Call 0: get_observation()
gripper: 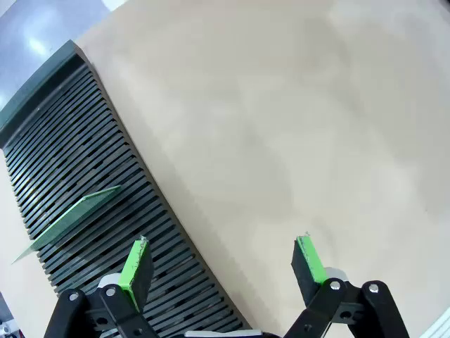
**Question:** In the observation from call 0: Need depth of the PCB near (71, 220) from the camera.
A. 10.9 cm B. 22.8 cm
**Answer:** B.

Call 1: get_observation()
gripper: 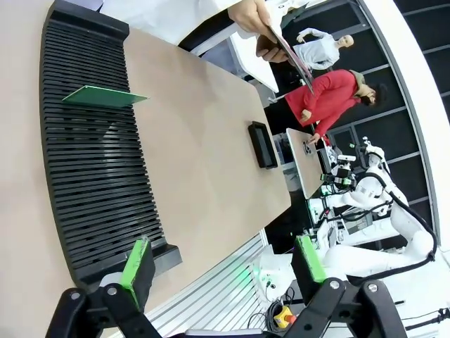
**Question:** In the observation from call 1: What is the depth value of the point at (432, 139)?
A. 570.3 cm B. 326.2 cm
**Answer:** B.

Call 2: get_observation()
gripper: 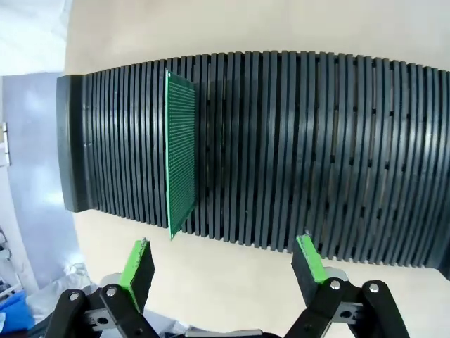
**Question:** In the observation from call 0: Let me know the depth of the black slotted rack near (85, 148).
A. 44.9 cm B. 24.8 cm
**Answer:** B.

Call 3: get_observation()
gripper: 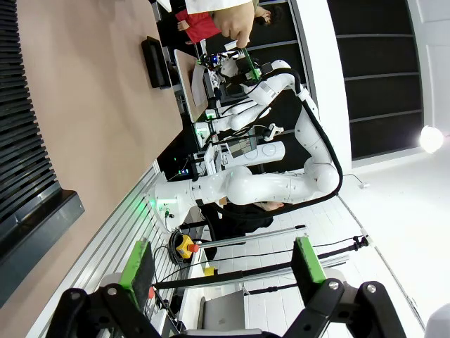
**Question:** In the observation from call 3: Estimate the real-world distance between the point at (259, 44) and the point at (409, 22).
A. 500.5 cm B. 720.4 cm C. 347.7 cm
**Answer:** C.

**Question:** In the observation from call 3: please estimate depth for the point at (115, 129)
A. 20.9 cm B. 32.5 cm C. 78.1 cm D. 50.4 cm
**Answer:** D.

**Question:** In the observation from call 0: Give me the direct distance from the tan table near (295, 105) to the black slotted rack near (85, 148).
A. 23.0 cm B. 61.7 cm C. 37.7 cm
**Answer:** A.

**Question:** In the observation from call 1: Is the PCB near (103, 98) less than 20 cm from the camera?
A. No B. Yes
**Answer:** A.

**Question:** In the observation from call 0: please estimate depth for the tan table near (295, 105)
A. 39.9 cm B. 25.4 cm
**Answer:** B.

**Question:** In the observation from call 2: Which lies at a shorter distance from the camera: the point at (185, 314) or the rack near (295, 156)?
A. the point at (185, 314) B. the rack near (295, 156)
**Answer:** B.

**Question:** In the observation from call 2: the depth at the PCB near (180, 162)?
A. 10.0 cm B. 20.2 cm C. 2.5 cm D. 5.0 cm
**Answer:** B.

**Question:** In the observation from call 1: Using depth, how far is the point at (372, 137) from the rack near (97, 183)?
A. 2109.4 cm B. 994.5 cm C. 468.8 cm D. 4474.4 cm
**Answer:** C.

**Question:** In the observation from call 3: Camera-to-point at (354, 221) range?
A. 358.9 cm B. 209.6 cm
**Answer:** A.

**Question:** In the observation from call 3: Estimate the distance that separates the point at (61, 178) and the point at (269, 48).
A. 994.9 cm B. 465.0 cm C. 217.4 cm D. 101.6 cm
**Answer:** B.

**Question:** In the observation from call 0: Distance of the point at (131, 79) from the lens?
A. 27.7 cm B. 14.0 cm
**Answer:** A.

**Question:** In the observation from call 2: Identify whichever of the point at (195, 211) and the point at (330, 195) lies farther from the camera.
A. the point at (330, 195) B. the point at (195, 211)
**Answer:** B.

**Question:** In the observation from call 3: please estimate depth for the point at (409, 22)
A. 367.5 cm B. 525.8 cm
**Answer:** A.

